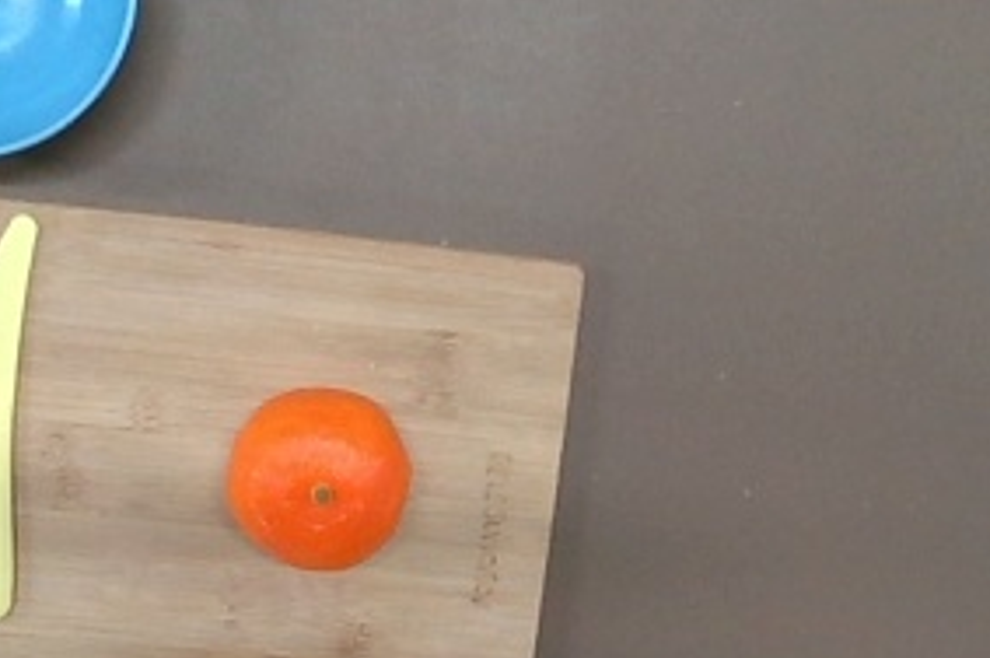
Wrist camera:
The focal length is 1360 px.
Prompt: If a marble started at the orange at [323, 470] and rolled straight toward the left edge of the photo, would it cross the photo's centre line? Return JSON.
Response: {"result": "no"}

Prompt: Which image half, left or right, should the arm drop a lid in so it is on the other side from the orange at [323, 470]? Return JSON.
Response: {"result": "right"}

